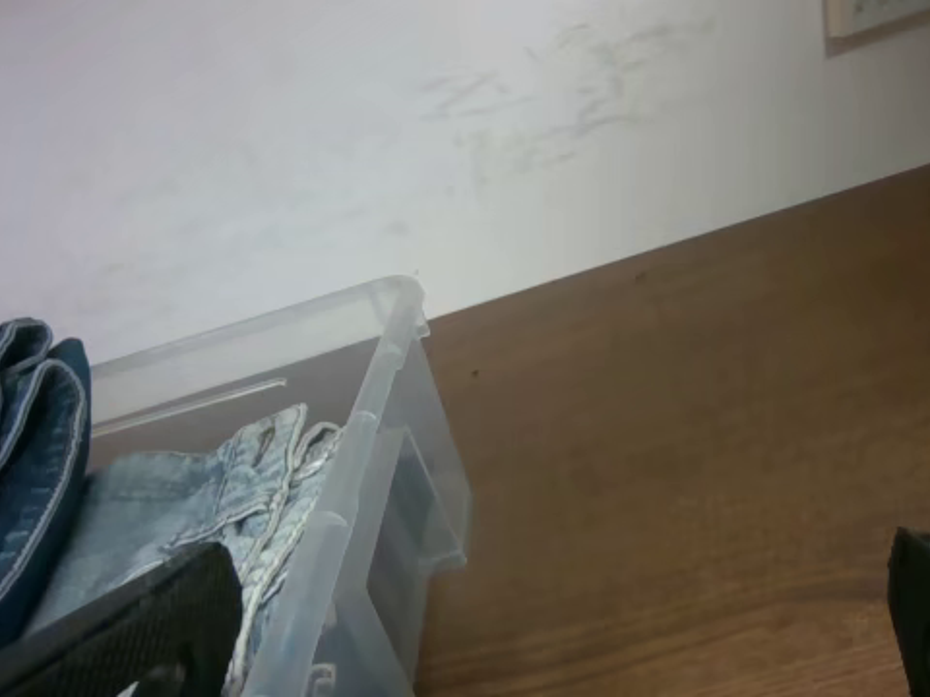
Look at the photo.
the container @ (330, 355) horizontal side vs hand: Left.
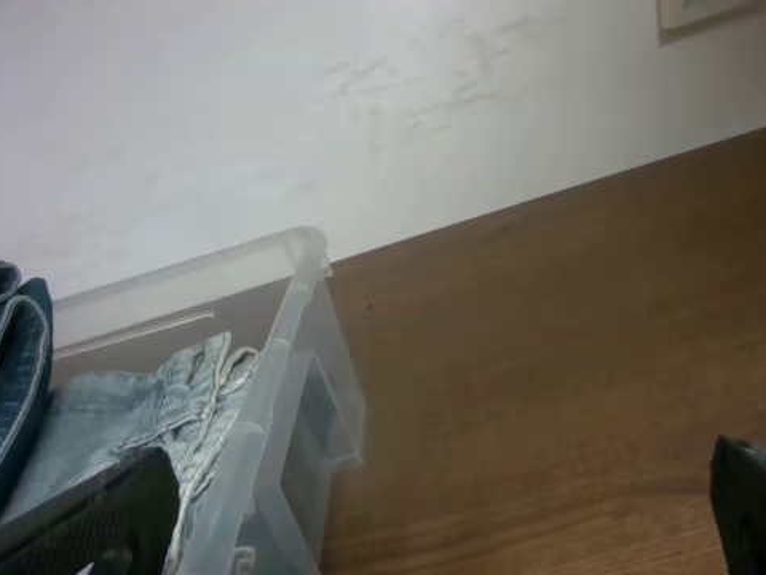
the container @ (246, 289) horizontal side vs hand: Left.
